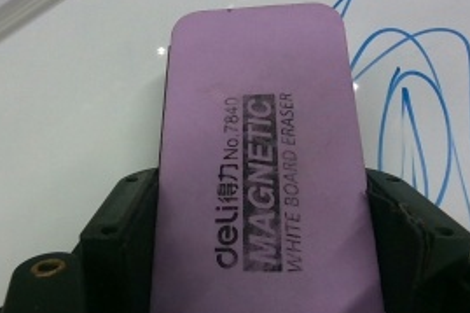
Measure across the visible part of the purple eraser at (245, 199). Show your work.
Actual size ≈ 4.5 cm
Edge pixels: (159, 199), (366, 199)
Size in the image = 366 − 159 = 207 px
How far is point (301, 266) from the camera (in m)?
0.077
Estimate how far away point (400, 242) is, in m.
0.071
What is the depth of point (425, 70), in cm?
13.1
